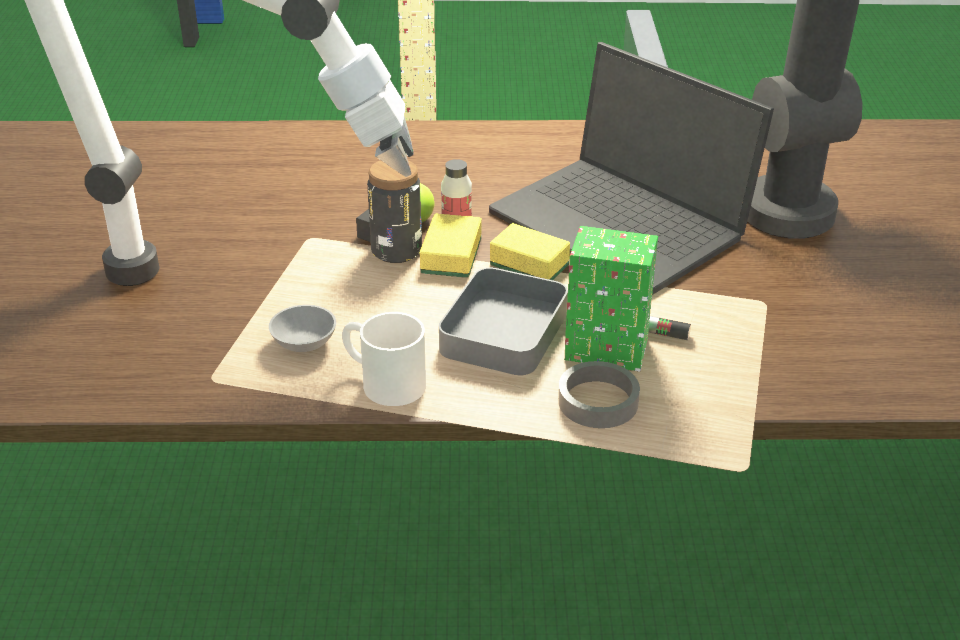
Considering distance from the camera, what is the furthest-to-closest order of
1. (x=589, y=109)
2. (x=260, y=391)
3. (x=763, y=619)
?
(x=763, y=619) → (x=589, y=109) → (x=260, y=391)

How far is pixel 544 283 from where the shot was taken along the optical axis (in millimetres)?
1561

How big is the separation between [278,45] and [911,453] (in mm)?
2344

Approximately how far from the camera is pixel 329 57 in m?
1.394

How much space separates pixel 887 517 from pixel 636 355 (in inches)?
35.77

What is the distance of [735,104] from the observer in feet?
5.372

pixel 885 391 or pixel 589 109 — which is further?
pixel 589 109

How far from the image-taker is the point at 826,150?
1.673 metres

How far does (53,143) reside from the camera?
193.3 centimetres

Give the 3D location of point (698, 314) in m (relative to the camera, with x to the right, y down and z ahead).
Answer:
(0.279, -0.007, 1.559)

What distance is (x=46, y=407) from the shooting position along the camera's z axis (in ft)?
4.620

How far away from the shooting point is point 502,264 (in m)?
1.637

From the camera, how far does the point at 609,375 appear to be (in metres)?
1.439

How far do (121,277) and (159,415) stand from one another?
27.9cm

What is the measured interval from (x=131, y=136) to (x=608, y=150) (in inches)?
30.01

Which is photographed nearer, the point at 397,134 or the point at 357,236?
the point at 397,134

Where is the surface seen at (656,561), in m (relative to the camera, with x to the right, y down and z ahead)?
(0.296, 0.404, 2.043)
